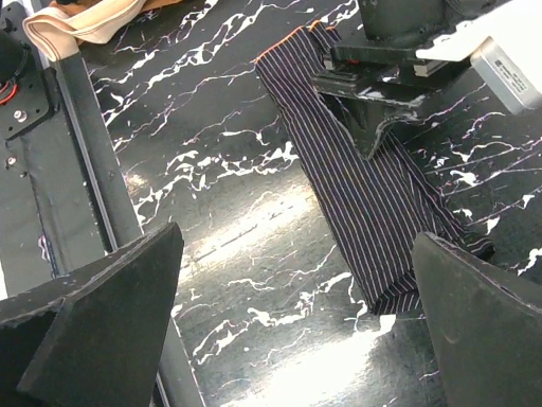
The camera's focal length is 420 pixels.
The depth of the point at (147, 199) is 16.9 in.
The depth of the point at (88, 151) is 18.5 in.
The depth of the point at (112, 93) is 18.9 in.
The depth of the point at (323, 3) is 16.6 in.
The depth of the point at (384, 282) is 12.6 in.
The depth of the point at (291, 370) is 13.5 in.
